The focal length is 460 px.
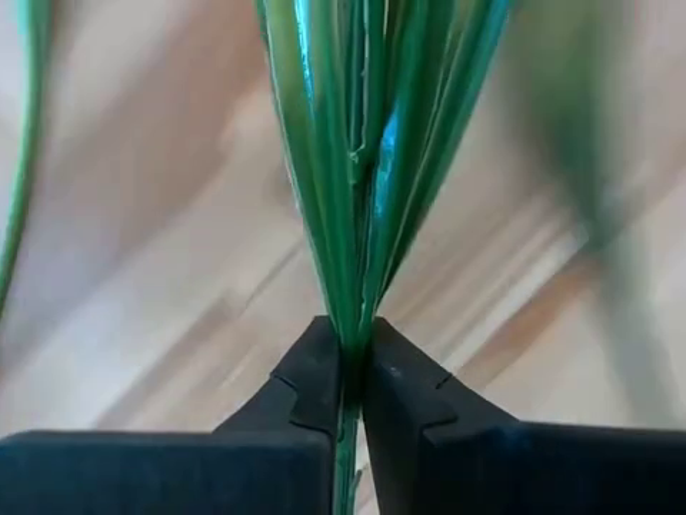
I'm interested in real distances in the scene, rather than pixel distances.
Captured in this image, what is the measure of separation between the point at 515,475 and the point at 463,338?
0.16 meters

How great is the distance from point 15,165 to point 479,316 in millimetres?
185

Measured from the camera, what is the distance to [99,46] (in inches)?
6.10

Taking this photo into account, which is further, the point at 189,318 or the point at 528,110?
the point at 528,110

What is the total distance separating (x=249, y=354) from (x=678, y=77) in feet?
0.73

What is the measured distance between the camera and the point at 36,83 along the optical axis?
0.15m

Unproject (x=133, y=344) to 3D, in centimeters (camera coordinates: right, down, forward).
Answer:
(-7.6, 3.2, 16.3)

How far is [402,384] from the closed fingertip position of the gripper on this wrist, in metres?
0.04

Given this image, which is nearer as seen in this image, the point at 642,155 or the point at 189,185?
the point at 189,185

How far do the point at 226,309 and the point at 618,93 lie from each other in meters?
0.19

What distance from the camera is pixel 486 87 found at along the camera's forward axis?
19.4 centimetres

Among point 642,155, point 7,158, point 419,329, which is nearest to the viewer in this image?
point 7,158

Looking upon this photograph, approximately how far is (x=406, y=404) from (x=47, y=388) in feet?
0.48

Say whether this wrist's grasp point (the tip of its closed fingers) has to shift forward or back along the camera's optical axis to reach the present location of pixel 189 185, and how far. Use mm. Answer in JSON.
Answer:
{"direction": "forward", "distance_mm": 55}

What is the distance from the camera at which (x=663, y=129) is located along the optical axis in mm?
217

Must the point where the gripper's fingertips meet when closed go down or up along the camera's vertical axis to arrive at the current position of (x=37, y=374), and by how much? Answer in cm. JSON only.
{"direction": "down", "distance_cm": 2.1}

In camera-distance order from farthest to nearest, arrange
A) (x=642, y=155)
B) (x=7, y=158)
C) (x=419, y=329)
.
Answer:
(x=642, y=155) → (x=419, y=329) → (x=7, y=158)

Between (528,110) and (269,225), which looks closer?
(269,225)

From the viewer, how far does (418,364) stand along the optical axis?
0.08 m

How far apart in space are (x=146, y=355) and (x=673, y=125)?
0.24m

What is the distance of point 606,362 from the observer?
0.22 m

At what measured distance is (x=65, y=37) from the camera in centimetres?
15.2

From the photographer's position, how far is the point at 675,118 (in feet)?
0.71

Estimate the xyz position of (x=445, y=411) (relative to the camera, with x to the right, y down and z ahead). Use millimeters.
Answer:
(14, 21, 65)

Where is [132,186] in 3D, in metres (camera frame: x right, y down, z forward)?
(-0.075, -0.025, 0.160)

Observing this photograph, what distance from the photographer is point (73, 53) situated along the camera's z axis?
153mm

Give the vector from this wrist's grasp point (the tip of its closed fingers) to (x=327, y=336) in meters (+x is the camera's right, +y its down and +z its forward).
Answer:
(-0.004, -0.004, -0.017)
